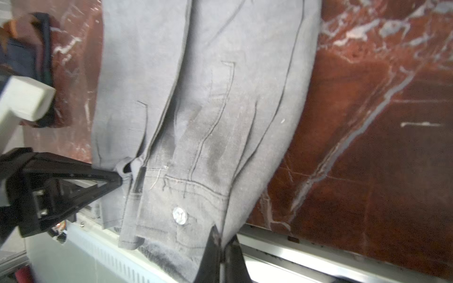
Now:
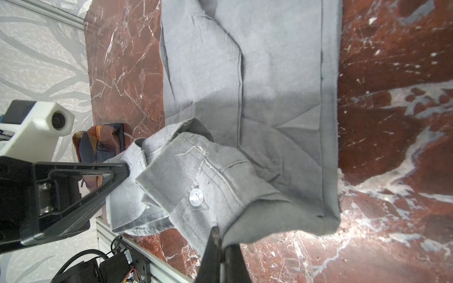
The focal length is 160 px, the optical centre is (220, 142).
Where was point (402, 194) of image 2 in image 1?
out of view
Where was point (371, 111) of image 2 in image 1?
out of view
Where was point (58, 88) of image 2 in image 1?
out of view
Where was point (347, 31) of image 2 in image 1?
out of view
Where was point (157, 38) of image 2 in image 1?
out of view
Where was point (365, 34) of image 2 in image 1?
out of view
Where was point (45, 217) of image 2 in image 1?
moved
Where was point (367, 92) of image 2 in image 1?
out of view
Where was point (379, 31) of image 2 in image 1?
out of view
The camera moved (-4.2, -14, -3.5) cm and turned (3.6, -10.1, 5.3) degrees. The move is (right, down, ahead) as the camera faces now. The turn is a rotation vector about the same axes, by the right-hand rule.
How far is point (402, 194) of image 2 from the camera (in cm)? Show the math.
In image 1: out of view, so can't triangulate
Depth by eye ≈ 12.4 cm
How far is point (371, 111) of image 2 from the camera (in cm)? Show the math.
In image 1: out of view, so can't triangulate
Depth by eye ≈ 13.2 cm
